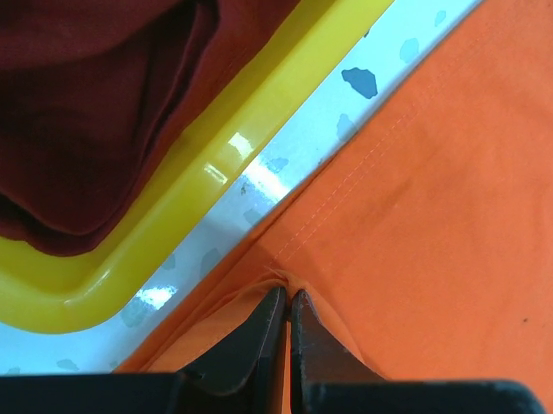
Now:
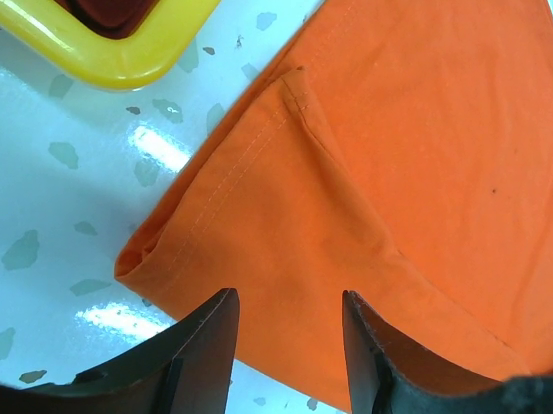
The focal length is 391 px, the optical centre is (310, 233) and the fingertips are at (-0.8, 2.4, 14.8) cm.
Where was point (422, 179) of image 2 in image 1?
[438, 311]
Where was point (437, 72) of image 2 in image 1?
[471, 206]
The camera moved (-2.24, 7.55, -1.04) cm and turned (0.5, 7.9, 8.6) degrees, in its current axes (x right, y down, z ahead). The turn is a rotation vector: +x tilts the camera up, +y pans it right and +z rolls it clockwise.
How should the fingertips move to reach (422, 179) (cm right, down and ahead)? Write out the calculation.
In image 1: (438, 311)
Lens distortion: small
Corrected for the turn = (438, 311) rotated by (-0.5, -7.9, -8.6) degrees = (391, 296)
Parallax in y = 296 - 179 = 117 px
Pixels from centre = 296 - 233 = 63 px
Depth = (focal length * move down - pixels from centre * move ahead) / parallax = (391 * 7.55 - 63 * (-1.04)) / 117 = (2952.05 - (-65.52)) / 117 = 3017.57 / 117 = 25.8 cm
Right of the camera = (x - centre x) * depth / focal length = (422 - 310) * 25.8 / 391 = 7.4 cm
Down from the camera = (y - centre y) * depth / focal length = (179 - 233) * 25.8 / 391 = -3.6 cm
From the fingertips = (right, down, depth) - fingertips = (7.4, -3.6, 25.8) - (-0.8, 2.4, 14.8) = (8.2, -6.0, 11.0) cm
If I closed now, would that point be between the fingertips? no
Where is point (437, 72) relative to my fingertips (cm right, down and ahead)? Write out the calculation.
In image 1: (471, 206)
Lens distortion: small
Corrected for the turn = (471, 206) rotated by (-0.5, -7.9, -8.6) degrees = (406, 192)
Parallax in y = 192 - 72 = 120 px
Pixels from centre = 192 - 233 = -41 px
Depth = (focal length * move down - pixels from centre * move ahead) / parallax = (391 * 7.55 - (-41) * (-1.04)) / 120 = (2952.05 - 42.64) / 120 = 2909.41 / 120 = 24.2 cm
Right of the camera = (x - centre x) * depth / focal length = (437 - 310) * 24.2 / 391 = 7.9 cm
Down from the camera = (y - centre y) * depth / focal length = (72 - 233) * 24.2 / 391 = -10.0 cm
From the fingertips = (right, down, depth) - fingertips = (7.9, -10.0, 24.2) - (-0.8, 2.4, 14.8) = (8.7, -12.4, 9.4) cm
If I closed now, would that point be between the fingertips? no
